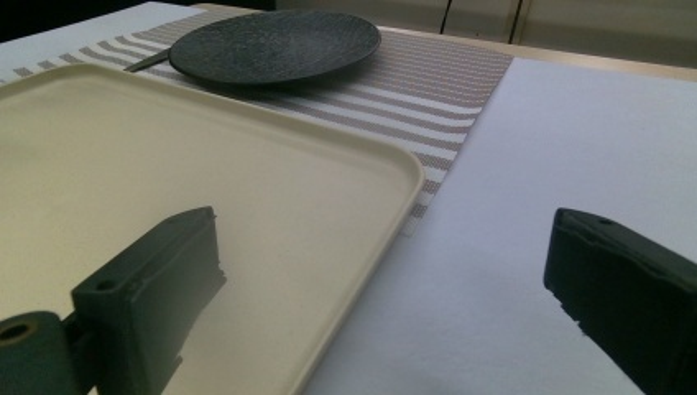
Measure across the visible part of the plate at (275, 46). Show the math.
Physical size ~ 19.9 cm
Edges: (169, 59), (378, 35)
Apparent size = sqrt((378 - 169)**2 + (59 - 35)**2) = 210 px
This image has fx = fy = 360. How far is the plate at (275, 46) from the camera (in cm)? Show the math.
Distance from the camera = focal length * physical size / apparent size = 360 * 19.9 / 210 = 34.1 cm
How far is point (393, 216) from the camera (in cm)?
19.2
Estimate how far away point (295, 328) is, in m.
0.148
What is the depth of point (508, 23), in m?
1.209
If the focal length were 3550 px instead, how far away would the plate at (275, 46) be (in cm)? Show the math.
Distance from the camera = focal length * physical size / apparent size = 3550 * 19.9 / 210 = 336.4 cm
